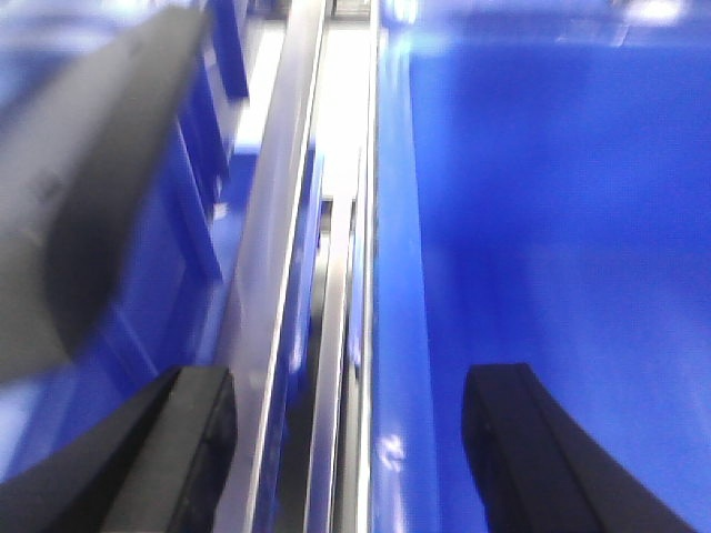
1. Of the bright rail at pixel [279, 222] and the surface at [139, 32], which sits deeper in the scene?
A) the bright rail at pixel [279, 222]
B) the surface at [139, 32]
A)
2. Please compute the straight-line distance between the surface at [451, 406] and the bright rail at pixel [279, 222].
A) 0.238 m
B) 0.075 m
C) 0.162 m
D) 0.110 m
C)
3. What depth would a depth sensor at the camera report for the surface at [266, 156]?
A) 0.203 m
B) 0.423 m
B)
4. Roughly how far is the surface at [407, 290] from the surface at [541, 516] in the actual scene?
A) 0.068 m
B) 0.111 m
B)
